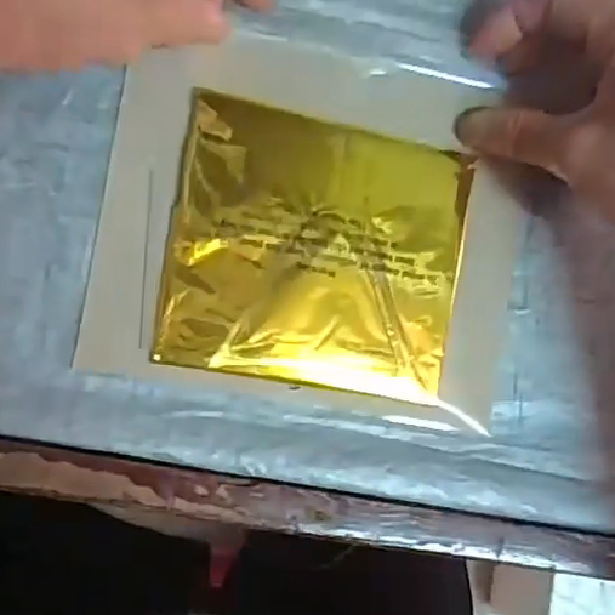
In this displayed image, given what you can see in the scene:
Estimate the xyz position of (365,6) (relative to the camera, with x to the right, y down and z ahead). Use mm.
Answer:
(28, -143, 359)

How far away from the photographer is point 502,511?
336mm

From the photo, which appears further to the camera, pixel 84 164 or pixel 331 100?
pixel 331 100

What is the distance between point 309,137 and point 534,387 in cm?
16.2

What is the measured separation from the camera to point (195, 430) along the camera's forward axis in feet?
1.04

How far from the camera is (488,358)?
1.170ft

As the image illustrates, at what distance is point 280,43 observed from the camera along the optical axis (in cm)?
35.2

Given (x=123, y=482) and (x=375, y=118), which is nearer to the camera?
(x=123, y=482)

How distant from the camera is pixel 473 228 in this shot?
35.6cm

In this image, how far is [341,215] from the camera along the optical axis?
34.0 centimetres

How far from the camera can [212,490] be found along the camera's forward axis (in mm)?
309

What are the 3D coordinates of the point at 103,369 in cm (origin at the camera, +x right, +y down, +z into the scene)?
(-8.9, 2.7, 31.6)

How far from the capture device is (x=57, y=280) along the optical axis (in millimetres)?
317

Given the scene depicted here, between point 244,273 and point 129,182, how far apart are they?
0.216 ft

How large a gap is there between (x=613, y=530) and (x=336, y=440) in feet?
0.46

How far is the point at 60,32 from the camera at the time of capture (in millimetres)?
266

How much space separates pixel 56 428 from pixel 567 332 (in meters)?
0.24

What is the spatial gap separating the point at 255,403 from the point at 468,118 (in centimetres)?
16.9

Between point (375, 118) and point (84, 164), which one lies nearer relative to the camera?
point (84, 164)

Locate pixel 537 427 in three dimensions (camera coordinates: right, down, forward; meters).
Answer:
(0.111, 0.058, 0.352)

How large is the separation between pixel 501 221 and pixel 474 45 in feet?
0.28
